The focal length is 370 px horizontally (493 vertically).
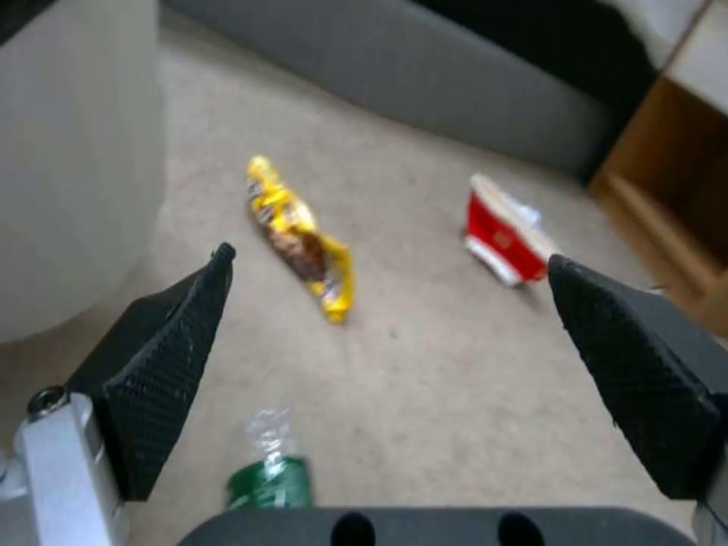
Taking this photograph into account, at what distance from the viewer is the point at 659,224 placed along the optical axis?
0.856 meters

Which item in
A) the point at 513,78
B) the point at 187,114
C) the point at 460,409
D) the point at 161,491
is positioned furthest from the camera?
the point at 513,78

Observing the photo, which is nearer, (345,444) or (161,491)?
(161,491)

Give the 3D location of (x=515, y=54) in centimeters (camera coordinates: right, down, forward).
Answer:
(33.0, -36.0, 81.0)

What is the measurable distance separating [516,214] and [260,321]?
1.300 feet

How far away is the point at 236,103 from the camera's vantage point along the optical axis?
1.958 ft

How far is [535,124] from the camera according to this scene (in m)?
0.921

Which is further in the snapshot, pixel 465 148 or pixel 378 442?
pixel 465 148

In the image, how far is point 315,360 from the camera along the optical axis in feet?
1.140

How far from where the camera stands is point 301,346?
0.352m

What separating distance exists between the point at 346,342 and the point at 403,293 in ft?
0.363

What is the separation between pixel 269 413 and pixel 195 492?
69 mm

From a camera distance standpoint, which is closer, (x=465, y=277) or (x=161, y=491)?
(x=161, y=491)

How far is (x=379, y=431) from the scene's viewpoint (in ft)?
1.068

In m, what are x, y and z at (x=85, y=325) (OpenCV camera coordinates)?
(-0.223, 0.031, 0.293)

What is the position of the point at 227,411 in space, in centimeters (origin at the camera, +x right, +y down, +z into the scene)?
(-10.7, 8.0, 28.7)

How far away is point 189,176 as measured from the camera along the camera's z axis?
17.61 inches

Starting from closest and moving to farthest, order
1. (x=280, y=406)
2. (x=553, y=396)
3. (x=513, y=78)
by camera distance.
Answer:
(x=280, y=406) < (x=553, y=396) < (x=513, y=78)

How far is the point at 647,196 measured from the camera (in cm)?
97.3

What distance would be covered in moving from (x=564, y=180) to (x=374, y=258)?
77.4cm

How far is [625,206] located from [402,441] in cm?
90.5

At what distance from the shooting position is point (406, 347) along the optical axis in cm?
40.2

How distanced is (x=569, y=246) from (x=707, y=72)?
402 millimetres
